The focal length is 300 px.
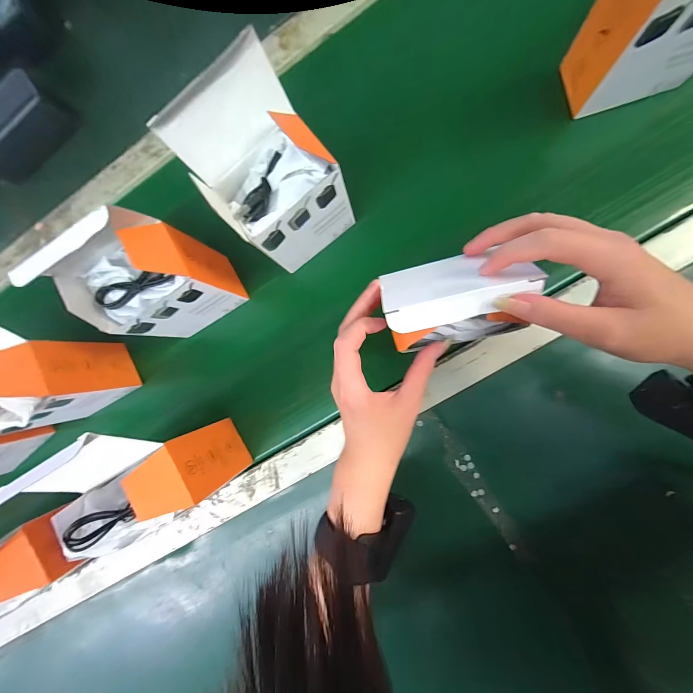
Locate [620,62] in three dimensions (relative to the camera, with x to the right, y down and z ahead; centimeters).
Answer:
(23.3, -24.0, 25.7)

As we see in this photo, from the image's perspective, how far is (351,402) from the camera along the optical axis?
0.21 meters

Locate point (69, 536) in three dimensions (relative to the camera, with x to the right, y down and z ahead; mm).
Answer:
(-216, 148, 237)

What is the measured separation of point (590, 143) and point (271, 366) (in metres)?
0.44

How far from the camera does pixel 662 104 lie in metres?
0.31

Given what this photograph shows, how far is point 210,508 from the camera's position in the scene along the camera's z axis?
36.9 centimetres

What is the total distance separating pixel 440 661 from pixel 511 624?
9.6 centimetres

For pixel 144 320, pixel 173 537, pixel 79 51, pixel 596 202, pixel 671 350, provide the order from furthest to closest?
1. pixel 79 51
2. pixel 173 537
3. pixel 596 202
4. pixel 144 320
5. pixel 671 350

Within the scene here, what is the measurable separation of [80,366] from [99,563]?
0.896 feet

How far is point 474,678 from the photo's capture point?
0.35m

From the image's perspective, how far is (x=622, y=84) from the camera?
0.917ft

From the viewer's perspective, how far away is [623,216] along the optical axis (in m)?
0.31

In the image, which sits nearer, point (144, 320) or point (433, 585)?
point (144, 320)

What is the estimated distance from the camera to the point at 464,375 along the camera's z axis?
1.071 ft

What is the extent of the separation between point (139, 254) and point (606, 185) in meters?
0.46

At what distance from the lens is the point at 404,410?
227 mm

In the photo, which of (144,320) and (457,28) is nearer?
(144,320)

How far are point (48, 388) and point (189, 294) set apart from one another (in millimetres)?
166

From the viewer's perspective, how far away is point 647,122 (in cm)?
31.3

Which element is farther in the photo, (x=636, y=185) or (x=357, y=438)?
(x=636, y=185)

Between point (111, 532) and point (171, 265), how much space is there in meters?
0.23

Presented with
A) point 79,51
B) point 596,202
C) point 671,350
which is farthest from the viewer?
point 79,51

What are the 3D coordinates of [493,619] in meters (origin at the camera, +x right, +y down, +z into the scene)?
(0.179, 0.333, 0.370)
